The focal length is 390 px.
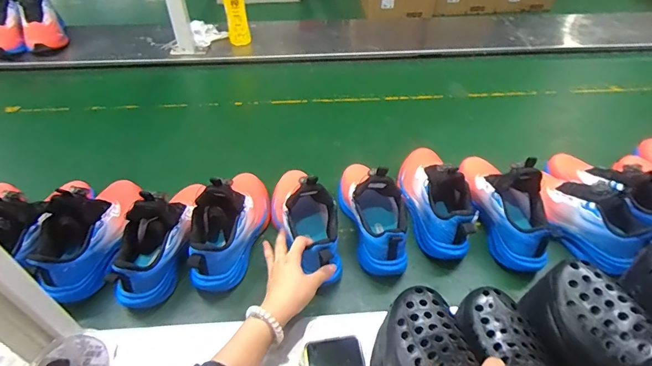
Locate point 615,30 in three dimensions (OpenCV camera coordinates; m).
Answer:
(1.116, -0.589, 1.503)

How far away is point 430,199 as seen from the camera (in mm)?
651

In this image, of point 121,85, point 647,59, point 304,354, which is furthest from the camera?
point 647,59

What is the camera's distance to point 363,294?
0.637 meters

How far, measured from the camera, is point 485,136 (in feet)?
3.308

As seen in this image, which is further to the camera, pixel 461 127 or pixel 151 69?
pixel 151 69

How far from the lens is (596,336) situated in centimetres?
42.5

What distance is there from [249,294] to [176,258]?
0.135 meters

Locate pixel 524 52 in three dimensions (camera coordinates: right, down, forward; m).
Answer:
(0.625, -0.410, 1.229)

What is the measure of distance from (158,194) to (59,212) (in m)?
0.153

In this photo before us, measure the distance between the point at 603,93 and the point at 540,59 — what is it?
258mm

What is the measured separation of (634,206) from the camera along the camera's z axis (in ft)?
2.173

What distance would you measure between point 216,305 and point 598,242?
0.616 metres

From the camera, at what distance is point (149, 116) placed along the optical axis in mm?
958

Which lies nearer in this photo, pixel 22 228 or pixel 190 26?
pixel 22 228

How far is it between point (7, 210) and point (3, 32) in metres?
0.837

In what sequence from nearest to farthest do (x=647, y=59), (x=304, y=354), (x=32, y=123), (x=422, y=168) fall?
(x=304, y=354) → (x=422, y=168) → (x=32, y=123) → (x=647, y=59)

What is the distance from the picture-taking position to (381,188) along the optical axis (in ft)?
2.118

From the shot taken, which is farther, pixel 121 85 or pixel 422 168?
pixel 121 85

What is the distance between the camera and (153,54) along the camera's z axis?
1141mm

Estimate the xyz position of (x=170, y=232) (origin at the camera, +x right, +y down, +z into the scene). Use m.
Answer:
(-0.237, 0.076, 0.596)

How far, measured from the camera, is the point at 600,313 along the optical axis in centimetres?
43.3

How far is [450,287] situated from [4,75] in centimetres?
125.7
